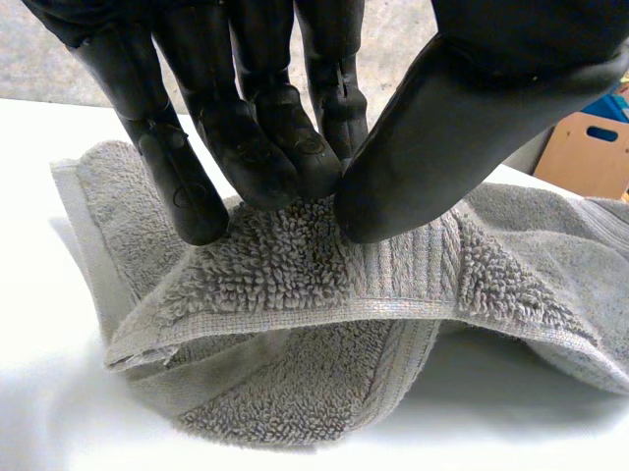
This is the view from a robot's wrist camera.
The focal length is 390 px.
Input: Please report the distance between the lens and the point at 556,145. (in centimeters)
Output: 128.6 cm
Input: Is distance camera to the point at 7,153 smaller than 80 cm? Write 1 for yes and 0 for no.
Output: 1
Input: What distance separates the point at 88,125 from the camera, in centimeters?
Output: 51.6 cm
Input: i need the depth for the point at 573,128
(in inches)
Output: 48.7 in
